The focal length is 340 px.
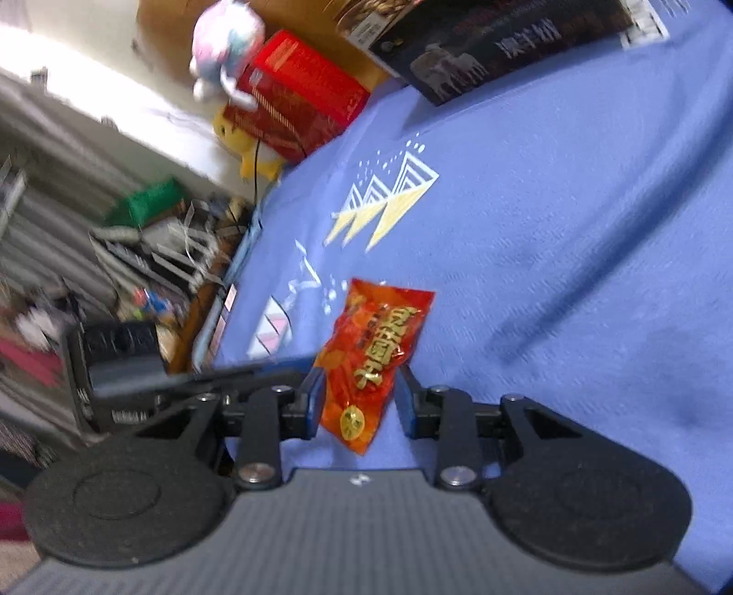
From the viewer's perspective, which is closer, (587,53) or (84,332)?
(587,53)

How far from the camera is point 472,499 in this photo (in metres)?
0.046

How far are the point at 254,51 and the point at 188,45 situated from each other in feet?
0.911

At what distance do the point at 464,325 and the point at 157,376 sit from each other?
0.238 m

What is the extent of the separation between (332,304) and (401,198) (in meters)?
0.097

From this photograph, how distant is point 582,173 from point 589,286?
5.7 cm

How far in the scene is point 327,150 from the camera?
0.504 m

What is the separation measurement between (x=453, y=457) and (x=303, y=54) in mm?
584

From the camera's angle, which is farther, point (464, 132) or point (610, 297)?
point (464, 132)

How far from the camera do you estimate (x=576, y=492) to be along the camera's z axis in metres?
0.041

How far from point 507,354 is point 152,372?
0.256m

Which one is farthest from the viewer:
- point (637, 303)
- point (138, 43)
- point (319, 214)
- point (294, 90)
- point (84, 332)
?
point (138, 43)

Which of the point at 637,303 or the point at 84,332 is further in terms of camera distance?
the point at 84,332

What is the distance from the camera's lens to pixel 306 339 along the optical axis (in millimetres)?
270

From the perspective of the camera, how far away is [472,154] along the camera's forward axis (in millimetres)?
195

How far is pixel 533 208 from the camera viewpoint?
14.1 centimetres

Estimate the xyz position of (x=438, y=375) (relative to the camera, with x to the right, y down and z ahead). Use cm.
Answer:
(3.7, 3.7, 14.9)

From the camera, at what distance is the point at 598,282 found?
0.325 ft

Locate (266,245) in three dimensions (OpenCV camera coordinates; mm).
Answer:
(-143, -76, 530)

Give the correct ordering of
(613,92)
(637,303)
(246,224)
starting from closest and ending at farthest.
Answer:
1. (637,303)
2. (613,92)
3. (246,224)

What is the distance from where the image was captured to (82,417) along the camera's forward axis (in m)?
0.171

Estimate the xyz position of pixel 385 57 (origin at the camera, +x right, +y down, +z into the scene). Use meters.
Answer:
(0.026, -0.206, 0.247)

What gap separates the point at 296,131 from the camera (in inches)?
21.54
